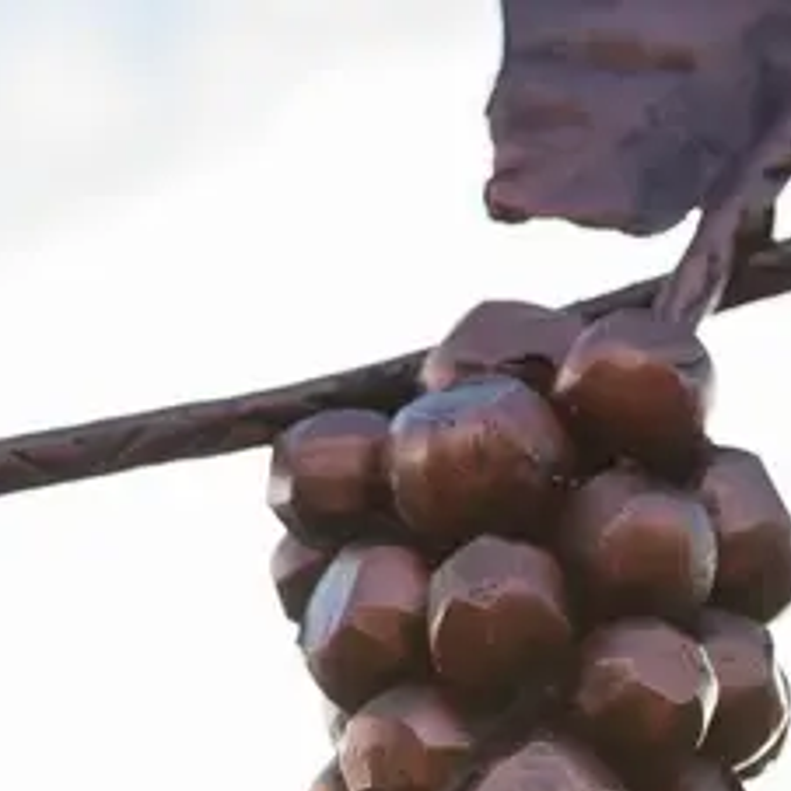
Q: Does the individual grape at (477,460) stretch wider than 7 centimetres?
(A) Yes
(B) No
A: (B) No
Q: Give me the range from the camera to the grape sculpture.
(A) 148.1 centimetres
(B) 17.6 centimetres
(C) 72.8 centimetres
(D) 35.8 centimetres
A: (C) 72.8 centimetres
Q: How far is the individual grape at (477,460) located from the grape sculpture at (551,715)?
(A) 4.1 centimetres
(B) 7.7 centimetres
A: (A) 4.1 centimetres
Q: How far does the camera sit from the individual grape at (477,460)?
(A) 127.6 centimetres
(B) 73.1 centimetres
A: (B) 73.1 centimetres
